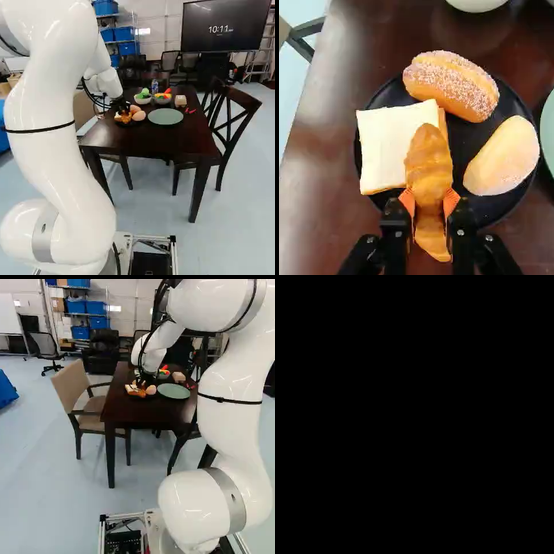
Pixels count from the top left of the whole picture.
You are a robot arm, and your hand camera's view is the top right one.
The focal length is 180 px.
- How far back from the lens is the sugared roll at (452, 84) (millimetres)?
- ~227 millimetres
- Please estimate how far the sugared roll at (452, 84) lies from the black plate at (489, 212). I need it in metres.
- ~0.168 metres
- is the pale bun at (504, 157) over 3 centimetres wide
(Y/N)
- Y
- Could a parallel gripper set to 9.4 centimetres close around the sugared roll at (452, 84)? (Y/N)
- Y
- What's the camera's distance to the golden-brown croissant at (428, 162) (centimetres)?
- ~17.1 centimetres
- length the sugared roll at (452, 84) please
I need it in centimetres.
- ~12.7 centimetres
